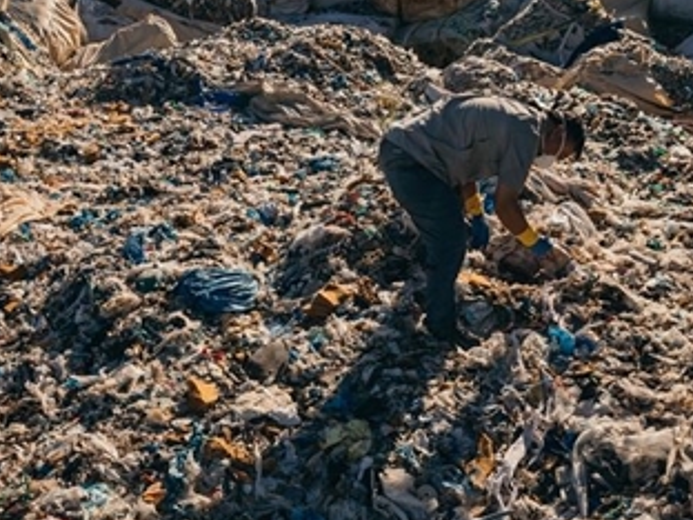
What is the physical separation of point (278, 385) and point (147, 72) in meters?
4.69

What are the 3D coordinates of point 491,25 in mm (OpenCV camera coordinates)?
(1769, -2840, 9621)

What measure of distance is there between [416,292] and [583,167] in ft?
6.37

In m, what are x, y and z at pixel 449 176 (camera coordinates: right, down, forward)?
(0.45, -0.36, 3.39)

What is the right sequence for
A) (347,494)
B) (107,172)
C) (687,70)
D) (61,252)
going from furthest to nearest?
(687,70) > (107,172) > (61,252) > (347,494)

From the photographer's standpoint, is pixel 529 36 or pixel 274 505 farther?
pixel 529 36

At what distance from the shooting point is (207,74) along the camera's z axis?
7.29 metres

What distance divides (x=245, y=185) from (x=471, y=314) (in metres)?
2.31

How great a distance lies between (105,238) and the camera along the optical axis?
481cm

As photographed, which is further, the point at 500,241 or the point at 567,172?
the point at 567,172

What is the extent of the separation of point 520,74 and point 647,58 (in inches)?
45.2

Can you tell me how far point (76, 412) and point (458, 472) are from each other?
179 cm

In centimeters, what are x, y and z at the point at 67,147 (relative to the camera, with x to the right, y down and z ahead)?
(-227, -90, 620)

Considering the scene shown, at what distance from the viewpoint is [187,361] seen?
369 centimetres

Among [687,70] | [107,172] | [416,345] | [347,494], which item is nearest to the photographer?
[347,494]

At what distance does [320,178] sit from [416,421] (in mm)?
2619

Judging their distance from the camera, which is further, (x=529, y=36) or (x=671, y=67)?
(x=529, y=36)

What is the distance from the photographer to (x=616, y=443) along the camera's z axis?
296cm

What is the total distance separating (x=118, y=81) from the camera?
7.34m

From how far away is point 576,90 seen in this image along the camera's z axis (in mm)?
6606

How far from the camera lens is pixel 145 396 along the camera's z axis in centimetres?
350

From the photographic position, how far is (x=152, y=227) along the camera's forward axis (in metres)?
4.84

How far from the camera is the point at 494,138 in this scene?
3.28 metres
